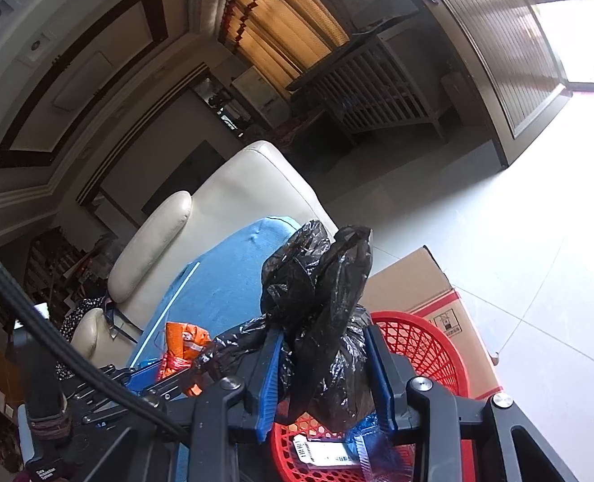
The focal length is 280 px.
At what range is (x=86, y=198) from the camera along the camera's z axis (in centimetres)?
398.6

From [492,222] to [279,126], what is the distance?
156.81 inches

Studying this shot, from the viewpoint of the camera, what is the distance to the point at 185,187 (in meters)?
4.597

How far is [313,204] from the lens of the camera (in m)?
1.154

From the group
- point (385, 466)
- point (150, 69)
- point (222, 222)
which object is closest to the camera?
point (385, 466)

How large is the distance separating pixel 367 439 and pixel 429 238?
106.2 cm

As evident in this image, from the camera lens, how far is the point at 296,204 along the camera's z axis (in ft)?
3.530

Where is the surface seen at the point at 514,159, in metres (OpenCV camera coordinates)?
(1.060, -0.432, 1.020)

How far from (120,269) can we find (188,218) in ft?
1.156

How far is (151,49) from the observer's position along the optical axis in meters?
3.108

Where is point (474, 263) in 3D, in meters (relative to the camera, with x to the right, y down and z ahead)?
(0.665, 0.076, 0.886)

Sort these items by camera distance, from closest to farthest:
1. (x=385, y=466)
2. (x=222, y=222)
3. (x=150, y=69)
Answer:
(x=385, y=466), (x=222, y=222), (x=150, y=69)

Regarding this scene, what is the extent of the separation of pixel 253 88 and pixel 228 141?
3.461ft

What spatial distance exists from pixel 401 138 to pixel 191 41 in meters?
4.085

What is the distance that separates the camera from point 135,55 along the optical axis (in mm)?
2870

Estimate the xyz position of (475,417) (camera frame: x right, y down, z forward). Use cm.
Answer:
(5.0, 5.0, 5.5)

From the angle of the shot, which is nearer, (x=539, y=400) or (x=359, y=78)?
(x=539, y=400)

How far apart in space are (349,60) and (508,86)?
3.698ft

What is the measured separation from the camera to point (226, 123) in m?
4.611

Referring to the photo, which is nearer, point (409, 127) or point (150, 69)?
point (409, 127)

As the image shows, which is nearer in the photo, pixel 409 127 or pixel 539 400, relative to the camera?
pixel 539 400

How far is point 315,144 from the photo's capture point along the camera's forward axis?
2.669 metres

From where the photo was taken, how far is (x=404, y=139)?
206.1 centimetres
